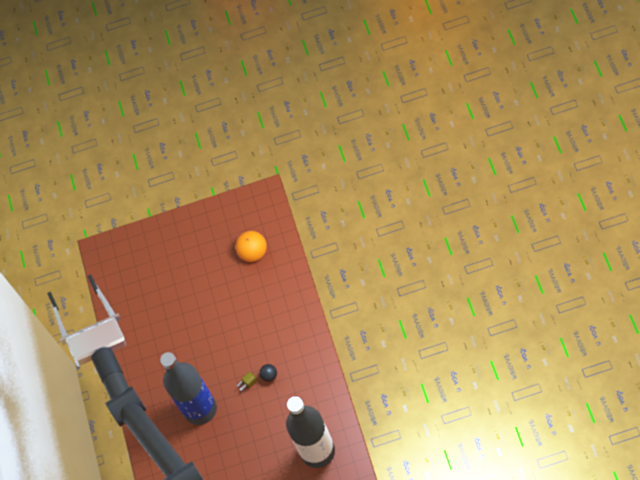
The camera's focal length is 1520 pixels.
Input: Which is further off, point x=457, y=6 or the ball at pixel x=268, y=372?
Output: point x=457, y=6
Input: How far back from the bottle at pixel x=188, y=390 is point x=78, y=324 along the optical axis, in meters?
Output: around 1.07 metres
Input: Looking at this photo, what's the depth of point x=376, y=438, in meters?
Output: around 3.96 metres
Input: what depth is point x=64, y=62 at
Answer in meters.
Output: around 4.64 metres
